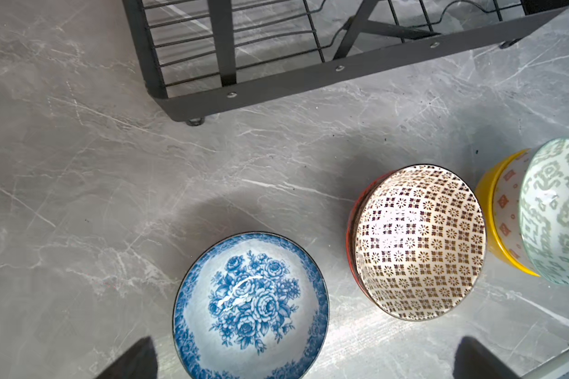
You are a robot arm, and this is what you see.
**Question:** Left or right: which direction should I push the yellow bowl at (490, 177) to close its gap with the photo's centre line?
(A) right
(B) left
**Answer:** B

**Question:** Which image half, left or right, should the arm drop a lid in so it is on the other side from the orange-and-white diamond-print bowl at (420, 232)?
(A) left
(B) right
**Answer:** A

